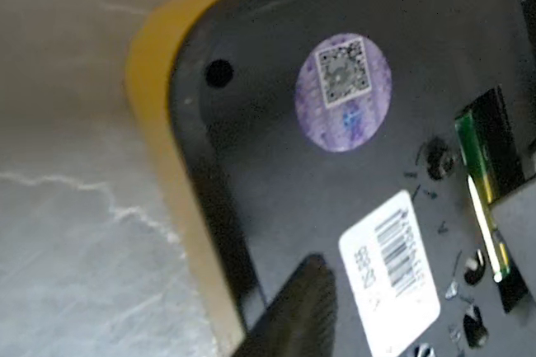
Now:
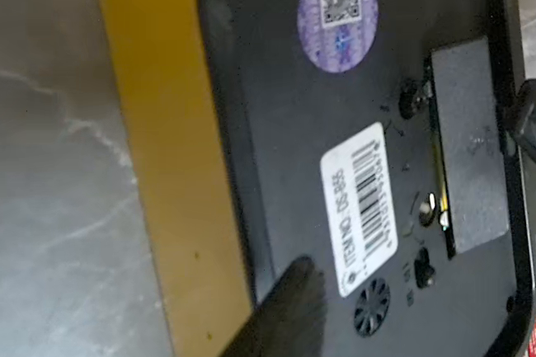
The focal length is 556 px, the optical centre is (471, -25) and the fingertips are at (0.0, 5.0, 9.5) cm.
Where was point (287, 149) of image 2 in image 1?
[297, 237]
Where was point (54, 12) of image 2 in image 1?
[88, 114]
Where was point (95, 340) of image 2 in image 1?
out of view
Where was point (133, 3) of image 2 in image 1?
[145, 106]
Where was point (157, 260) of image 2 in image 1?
[214, 325]
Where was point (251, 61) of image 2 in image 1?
[243, 161]
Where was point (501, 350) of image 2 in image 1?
out of view
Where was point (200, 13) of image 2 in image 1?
[175, 132]
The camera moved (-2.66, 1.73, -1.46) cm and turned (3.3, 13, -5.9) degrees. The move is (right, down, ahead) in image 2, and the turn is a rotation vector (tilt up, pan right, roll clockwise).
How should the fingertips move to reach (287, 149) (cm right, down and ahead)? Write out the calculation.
Same point in image 1: (297, 237)
Lens distortion: small
Corrected for the turn = (297, 237) rotated by (-3.3, -13, 5.9) degrees = (104, 281)
Parallax in x = 104 − 287 = -183 px
Pixels from centre = 104 − 471 = -367 px
Depth = (focal length × move right − pixels from centre × move ahead) ÷ parallax = (556 × (-2.66) − (-367) × (-1.46)) ÷ (-183) = (-1478.96 − 535.82) ÷ (-183) = -2014.78 ÷ (-183) = 11.0 cm
Right of the camera ≈ -3.6 cm
Down from the camera ≈ 3.2 cm
Offset = (right, down, depth) − fingertips = (-3.6, 3.2, 11.0) − (0.0, 5.0, 9.5) = (-3.6, -1.8, 1.5) cm
Would closing now pinch that exact spot? no
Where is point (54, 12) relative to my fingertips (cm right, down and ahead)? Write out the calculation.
Same point in image 1: (88, 114)
Lens distortion: small
Corrected for the turn = (88, 114) rotated by (-3.3, -13, 5.9) degrees = (-165, 127)
Parallax in x = -165 − 54 = -219 px
Pixels from centre = -165 − 471 = -636 px
Depth = (focal length × move right − pixels from centre × move ahead) ÷ parallax = (556 × (-2.66) − (-636) × (-1.46)) ÷ (-219) = (-1478.96 − 928.56) ÷ (-219) = -2407.52 ÷ (-219) = 11.0 cm
Right of the camera = (x − centre x) × depth ÷ focal length = (54 − 471) × 11.0 ÷ 556 = -8.2 cm
Down from the camera = (y − centre y) × depth ÷ focal length = (12 − (-25)) × 11.0 ÷ 556 = 0.7 cm
Offset = (right, down, depth) − fingertips = (-8.2, 0.7, 11.0) − (0.0, 5.0, 9.5) = (-8.2, -4.3, 1.5) cm
Would closing now pinch that exact spot? no
